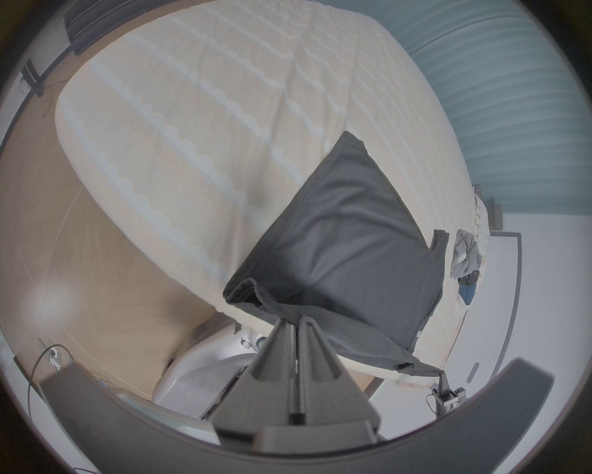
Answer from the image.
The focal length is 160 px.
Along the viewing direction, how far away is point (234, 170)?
167 millimeters
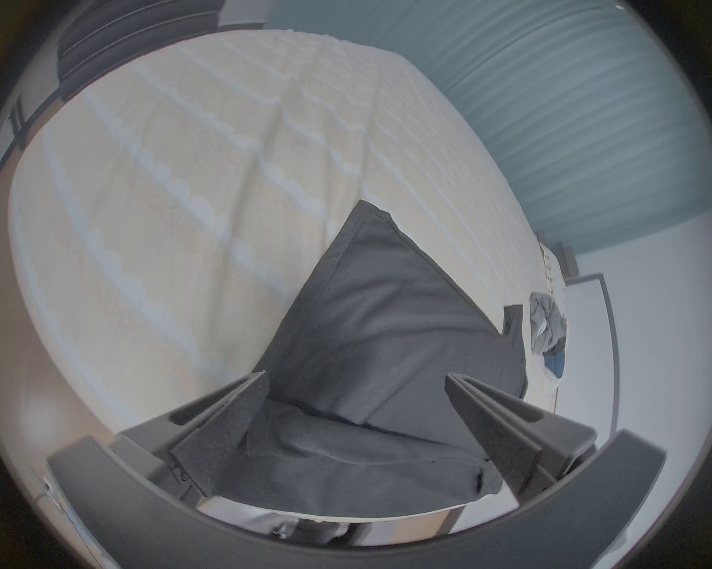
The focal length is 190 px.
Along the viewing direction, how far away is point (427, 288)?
224 millimeters
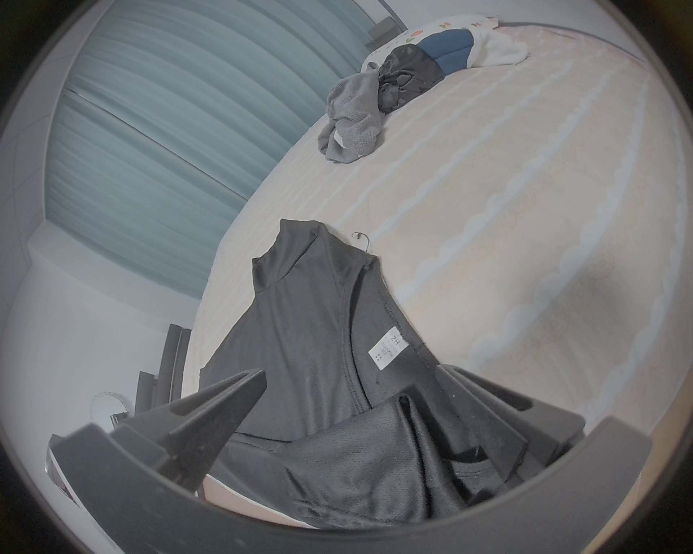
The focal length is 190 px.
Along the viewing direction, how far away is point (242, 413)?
65 millimeters
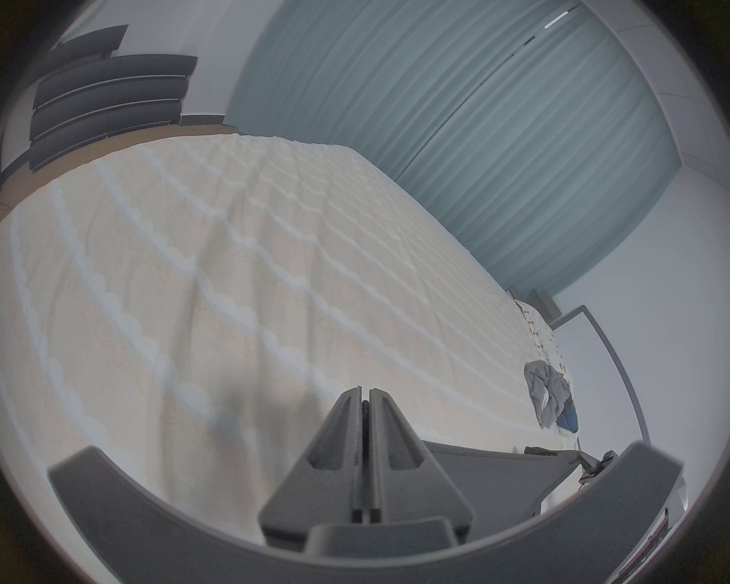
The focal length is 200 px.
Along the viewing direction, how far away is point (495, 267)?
1394 millimeters
